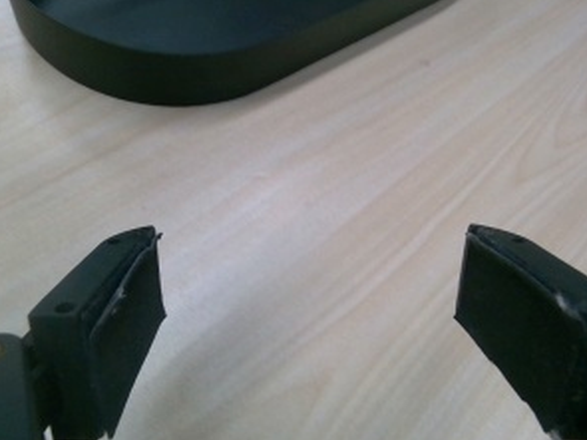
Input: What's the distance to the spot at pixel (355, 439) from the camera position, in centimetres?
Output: 14.0 cm
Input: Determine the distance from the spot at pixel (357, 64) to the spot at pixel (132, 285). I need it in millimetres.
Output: 187 mm
